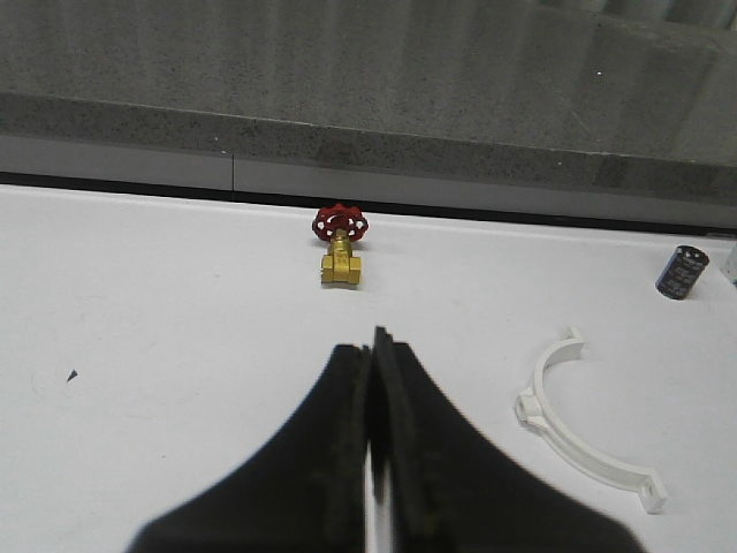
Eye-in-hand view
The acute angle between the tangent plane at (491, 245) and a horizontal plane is 0°.
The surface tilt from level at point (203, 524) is 39°.
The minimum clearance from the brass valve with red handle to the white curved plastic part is 0.159 metres.
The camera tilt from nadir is 50°.
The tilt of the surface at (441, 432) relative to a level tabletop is 32°.
